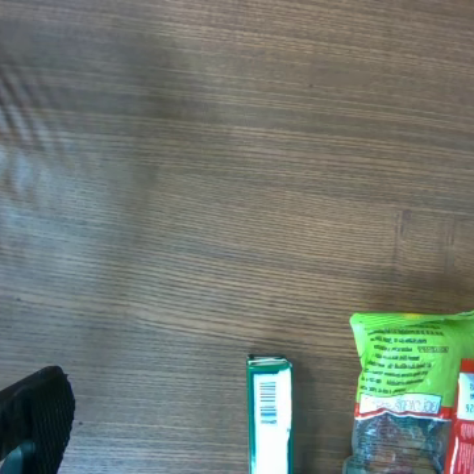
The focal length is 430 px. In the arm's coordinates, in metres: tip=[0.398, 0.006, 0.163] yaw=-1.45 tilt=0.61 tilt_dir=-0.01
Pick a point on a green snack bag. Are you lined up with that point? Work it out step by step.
Green snack bag: pixel (412, 346)
Where the gripper would land if lowered vertically: (258, 331)
Offset right in the picture ≈ 0.086 m
Offset up in the picture ≈ -0.005 m
Picture right, in the arm's axes = (cos(yaw), sin(yaw)) = (cos(-1.45), sin(-1.45)) = (0.121, -0.993)
Picture up, in the arm's axes = (-sin(yaw), cos(yaw)) = (0.993, 0.121)
Move = offset right × picture right + offset up × picture up = 0.086 × (0.121, -0.993) + (-0.005) × (0.993, 0.121) = (0.005, -0.086) m
New position = tip + move = (0.398, 0.006) + (0.005, -0.086) = (0.403, -0.080) m
Length of the move = √(0.005² + (-0.086)²) = 0.086 m
Lined up (within 0.02 m)? 0.086 ≥ 0.02, so no
